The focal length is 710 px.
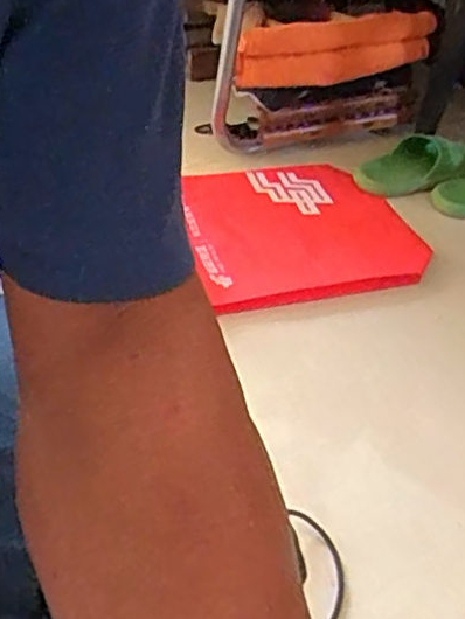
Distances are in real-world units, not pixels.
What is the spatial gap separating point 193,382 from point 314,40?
40.08 inches

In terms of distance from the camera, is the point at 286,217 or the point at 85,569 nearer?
the point at 85,569

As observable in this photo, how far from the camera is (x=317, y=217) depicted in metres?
1.070

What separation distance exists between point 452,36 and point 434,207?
277mm

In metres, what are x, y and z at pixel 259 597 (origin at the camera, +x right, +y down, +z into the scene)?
(0.008, 0.087, 0.229)

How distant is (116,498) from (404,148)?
3.494ft

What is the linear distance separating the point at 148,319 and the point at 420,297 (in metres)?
0.815

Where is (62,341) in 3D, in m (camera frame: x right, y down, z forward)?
(-0.065, 0.012, 0.270)

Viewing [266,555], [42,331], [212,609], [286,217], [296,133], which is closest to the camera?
[212,609]

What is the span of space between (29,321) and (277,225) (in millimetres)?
803

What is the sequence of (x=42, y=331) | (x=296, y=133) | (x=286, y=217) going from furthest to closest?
(x=296, y=133) → (x=286, y=217) → (x=42, y=331)

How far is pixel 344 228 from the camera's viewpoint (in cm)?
103.3

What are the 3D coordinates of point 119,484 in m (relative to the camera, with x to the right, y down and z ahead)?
(-0.037, 0.057, 0.239)

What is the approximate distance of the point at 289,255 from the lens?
1.013 metres

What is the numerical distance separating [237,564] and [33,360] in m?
0.111

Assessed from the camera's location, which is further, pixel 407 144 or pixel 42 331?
pixel 407 144

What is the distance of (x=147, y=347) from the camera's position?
10.40 inches

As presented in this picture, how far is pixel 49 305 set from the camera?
27.6 cm

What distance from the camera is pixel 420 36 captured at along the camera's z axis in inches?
45.25

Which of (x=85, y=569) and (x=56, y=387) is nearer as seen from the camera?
(x=85, y=569)

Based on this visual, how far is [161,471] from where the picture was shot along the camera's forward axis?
0.237 m

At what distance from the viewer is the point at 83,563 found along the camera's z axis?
235mm

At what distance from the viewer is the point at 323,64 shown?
115.1cm
